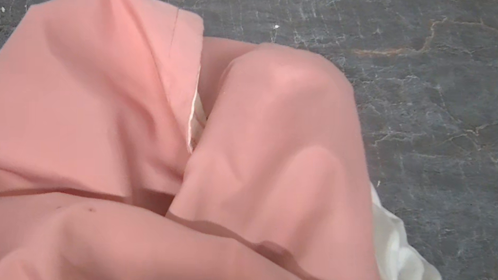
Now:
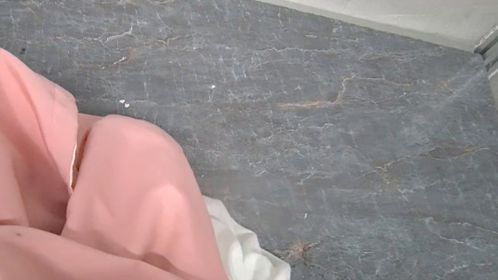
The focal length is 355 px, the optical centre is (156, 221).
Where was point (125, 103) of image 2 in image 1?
hidden
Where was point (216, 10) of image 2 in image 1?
out of view
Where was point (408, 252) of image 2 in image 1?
out of view
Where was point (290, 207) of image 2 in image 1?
hidden
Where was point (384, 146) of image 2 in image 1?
[476, 105]
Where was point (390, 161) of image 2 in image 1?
[483, 124]
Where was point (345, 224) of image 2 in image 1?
[424, 196]
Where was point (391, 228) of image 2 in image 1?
[479, 203]
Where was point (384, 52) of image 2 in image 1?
out of view
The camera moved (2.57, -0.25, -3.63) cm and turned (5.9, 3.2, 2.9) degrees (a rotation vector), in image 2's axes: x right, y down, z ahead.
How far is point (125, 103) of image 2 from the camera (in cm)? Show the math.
Same point in image 1: hidden, so can't triangulate
Estimated depth ≈ 39.4 cm
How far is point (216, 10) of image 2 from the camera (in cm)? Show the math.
Same point in image 1: out of view, so can't triangulate
Estimated depth ≈ 46.6 cm
